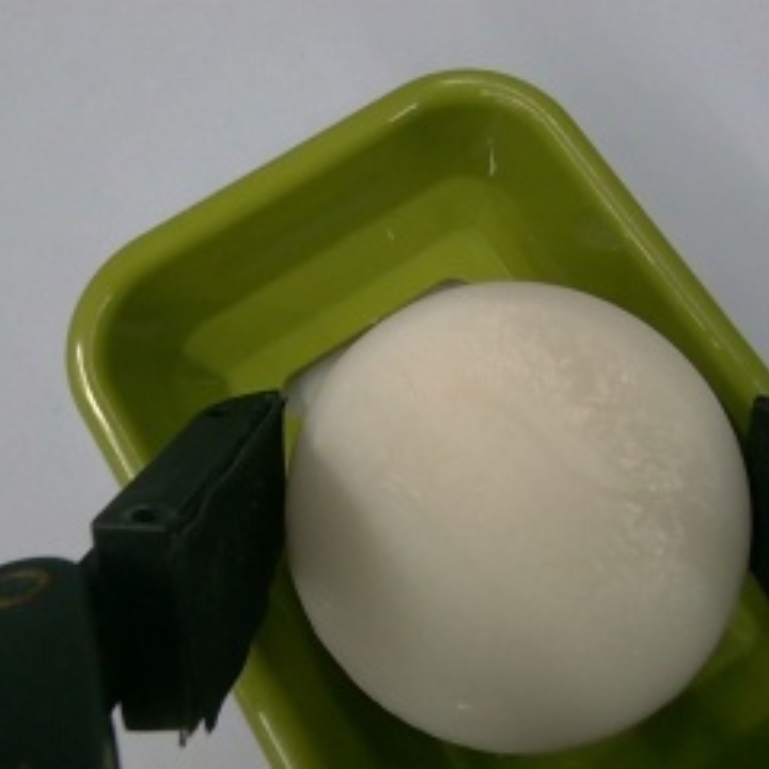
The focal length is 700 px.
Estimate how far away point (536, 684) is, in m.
0.070
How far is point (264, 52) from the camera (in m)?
0.162
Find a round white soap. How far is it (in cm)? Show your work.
Pixel: (517, 504)
Opposite edges: (289, 517), (748, 517)
Span in the image = 748 - 289 = 459 px
Physical span ≈ 5.1 cm
Distance = focal length × physical span / span in the image = 700 × 5.1 / 459 = 7.8 cm
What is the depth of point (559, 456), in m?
0.073
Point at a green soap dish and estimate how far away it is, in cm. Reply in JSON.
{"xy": [453, 187], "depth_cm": 13.4}
